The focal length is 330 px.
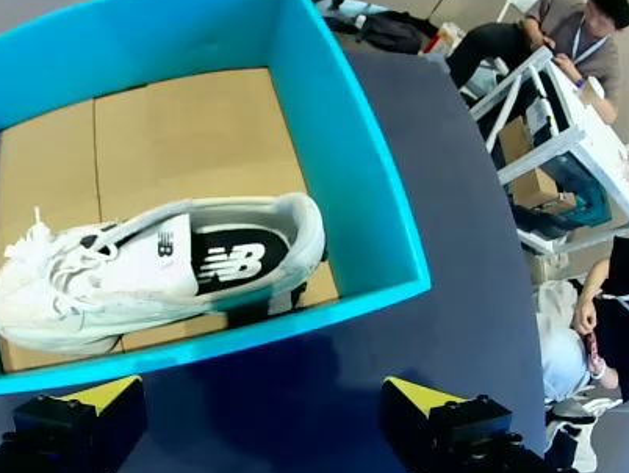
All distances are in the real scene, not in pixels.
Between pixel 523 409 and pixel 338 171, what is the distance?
17.15 inches

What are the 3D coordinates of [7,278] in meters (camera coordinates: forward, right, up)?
(0.172, -0.238, -0.027)

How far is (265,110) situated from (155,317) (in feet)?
0.847

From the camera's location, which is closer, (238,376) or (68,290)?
(68,290)

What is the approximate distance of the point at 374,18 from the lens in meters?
1.584

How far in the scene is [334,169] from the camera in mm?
278

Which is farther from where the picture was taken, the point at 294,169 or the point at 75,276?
the point at 294,169

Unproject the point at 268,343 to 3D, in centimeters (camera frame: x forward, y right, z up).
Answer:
(29.1, -4.1, -9.9)

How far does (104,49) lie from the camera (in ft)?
0.779

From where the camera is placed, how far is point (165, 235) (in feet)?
0.621

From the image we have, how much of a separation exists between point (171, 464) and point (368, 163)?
31.1cm

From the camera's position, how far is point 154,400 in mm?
246

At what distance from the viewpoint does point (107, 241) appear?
0.601 feet

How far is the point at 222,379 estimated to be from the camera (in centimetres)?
27.0

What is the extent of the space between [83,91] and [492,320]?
1.855 feet

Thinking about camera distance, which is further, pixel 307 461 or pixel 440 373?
pixel 440 373

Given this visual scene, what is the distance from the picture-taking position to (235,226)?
262 millimetres

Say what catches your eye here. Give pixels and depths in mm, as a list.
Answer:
- white sneaker (149,270): 180 mm
